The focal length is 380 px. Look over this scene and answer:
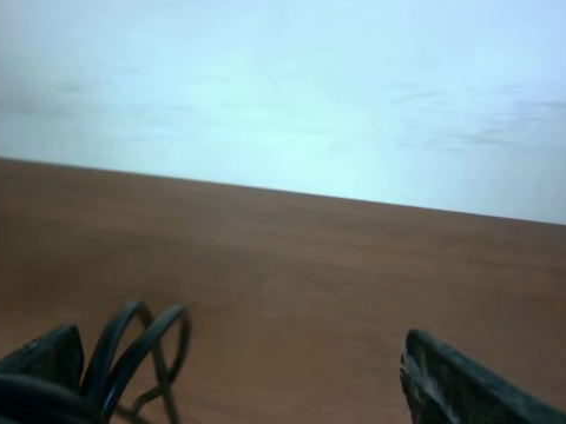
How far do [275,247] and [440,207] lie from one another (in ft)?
0.930

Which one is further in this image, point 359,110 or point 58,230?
point 58,230

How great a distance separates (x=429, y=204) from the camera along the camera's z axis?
65.1cm

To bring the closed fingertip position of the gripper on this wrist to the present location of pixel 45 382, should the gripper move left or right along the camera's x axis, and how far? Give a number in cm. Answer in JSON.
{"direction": "left", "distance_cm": 3.6}

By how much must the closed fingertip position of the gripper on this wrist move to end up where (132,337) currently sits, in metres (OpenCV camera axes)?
(-0.181, 0.125, 0.375)

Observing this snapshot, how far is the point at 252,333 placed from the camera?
18.79 inches

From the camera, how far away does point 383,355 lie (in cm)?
46.1

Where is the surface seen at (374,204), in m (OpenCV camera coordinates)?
(0.152, -0.013, 0.664)

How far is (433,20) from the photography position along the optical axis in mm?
474

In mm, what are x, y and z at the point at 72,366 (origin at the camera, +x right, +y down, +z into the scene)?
(-47, 35, 81)

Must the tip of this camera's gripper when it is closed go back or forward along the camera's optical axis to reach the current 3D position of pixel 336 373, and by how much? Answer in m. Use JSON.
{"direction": "forward", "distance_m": 0.347}

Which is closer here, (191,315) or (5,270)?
(191,315)

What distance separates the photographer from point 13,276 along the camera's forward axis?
539 millimetres

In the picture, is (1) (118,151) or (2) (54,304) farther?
(1) (118,151)

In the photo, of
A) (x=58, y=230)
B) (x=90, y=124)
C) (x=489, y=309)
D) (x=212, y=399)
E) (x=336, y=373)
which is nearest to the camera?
(x=212, y=399)

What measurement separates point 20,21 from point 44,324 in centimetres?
47.0

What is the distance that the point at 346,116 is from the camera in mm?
574

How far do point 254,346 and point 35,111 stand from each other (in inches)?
23.42

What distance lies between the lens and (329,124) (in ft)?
1.932

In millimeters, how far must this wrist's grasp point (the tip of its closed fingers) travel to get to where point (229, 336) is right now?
402

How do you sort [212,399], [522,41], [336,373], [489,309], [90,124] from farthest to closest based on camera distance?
[90,124]
[489,309]
[522,41]
[336,373]
[212,399]

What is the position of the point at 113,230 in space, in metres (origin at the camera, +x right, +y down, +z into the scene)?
(-0.283, 0.031, 0.615)

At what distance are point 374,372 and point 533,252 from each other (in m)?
0.317

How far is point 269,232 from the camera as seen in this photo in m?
0.612

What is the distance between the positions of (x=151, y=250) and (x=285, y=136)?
27.9 centimetres

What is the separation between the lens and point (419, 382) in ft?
0.286
